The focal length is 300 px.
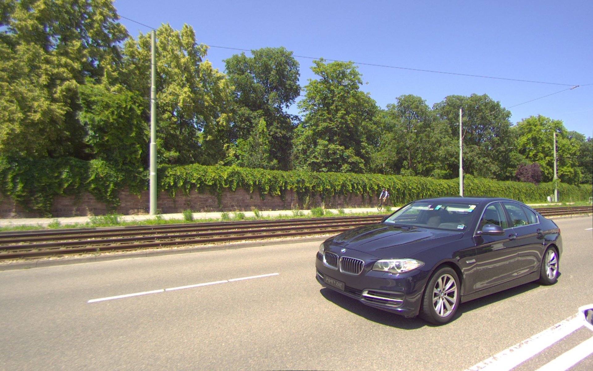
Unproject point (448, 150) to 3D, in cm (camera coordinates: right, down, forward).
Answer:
(1877, -454, 3820)

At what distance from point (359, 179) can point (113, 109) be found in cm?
1891

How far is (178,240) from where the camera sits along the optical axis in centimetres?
908

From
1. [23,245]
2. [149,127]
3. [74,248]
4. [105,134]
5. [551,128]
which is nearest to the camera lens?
[74,248]

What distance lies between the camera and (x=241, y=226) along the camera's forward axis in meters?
13.3

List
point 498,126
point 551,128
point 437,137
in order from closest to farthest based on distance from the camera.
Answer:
1. point 437,137
2. point 498,126
3. point 551,128

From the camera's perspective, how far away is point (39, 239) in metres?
9.71

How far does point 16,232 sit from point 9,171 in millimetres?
5879

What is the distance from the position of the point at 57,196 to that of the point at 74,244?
958cm

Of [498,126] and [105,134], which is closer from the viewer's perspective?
[105,134]

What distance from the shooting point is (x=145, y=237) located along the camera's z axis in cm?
994

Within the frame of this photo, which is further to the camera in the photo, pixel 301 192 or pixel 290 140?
pixel 290 140

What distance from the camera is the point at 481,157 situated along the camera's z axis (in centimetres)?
4599

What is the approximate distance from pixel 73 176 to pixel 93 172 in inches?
35.9

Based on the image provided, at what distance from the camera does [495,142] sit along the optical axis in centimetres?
4788

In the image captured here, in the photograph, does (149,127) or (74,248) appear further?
(149,127)

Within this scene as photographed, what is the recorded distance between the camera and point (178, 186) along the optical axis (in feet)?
62.8

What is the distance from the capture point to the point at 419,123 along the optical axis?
4021 cm

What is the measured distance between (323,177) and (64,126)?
17.3 metres

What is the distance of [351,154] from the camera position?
27.9 meters

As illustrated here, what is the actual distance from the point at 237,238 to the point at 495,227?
299 inches

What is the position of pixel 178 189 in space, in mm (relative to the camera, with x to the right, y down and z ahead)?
(-7621, 140, 19333)

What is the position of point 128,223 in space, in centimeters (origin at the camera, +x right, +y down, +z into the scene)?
(-739, 148, 1319)
